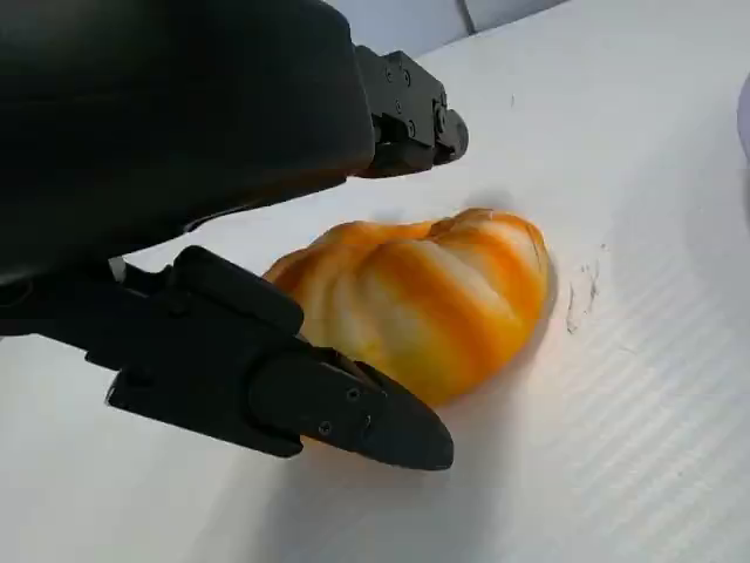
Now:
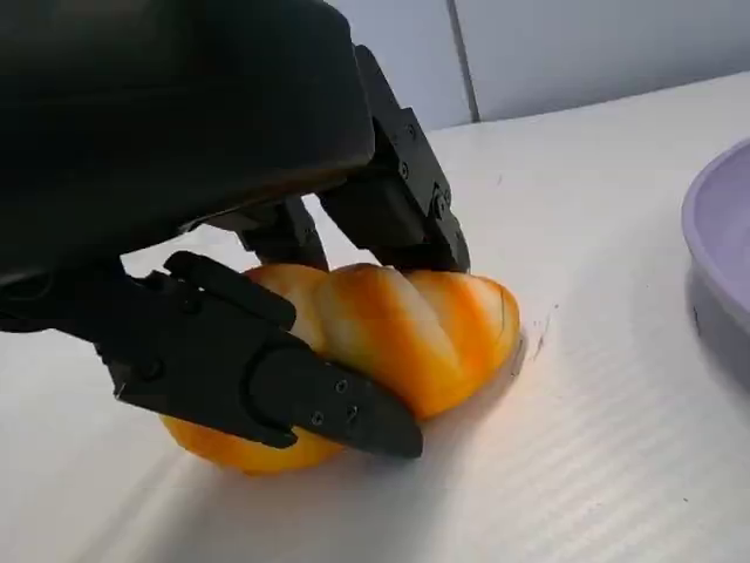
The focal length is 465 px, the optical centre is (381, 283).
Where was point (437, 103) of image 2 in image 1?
[426, 21]
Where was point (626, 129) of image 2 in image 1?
[645, 9]
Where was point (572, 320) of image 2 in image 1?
[623, 257]
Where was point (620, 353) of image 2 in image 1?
[683, 288]
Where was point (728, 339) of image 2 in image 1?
out of view
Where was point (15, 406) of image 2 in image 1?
[87, 428]
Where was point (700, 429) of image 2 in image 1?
out of view
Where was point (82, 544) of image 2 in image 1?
out of view
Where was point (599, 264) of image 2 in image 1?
[641, 185]
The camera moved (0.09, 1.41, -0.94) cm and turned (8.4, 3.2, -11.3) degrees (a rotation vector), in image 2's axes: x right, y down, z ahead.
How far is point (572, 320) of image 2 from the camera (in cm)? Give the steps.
Match in image 1: (623, 257)
Lens distortion: small
With the camera's turn undone = (623, 257) rotated by (-8.4, -3.2, 11.3) degrees = (587, 369)
Shift in y = 369 - 320 = 49 px
Pixels from centre = 369 - 283 = 86 px
Depth = (focal length * move down - pixels from centre * move ahead) / shift = (465 * 1.41 - 86 * (-0.94)) / 49 = (655.65 - (-80.84)) / 49 = 736.49 / 49 = 15.0 cm
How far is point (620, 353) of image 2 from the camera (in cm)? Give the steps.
Match in image 1: (683, 288)
Lens distortion: small
With the camera's turn undone = (683, 288) rotated by (-8.4, -3.2, 11.3) degrees = (640, 411)
Shift in y = 411 - 353 = 58 px
Pixels from centre = 411 - 283 = 128 px
Depth = (focal length * move down - pixels from centre * move ahead) / shift = (465 * 1.41 - 128 * (-0.94)) / 58 = (655.65 - (-120.32)) / 58 = 775.97 / 58 = 13.4 cm
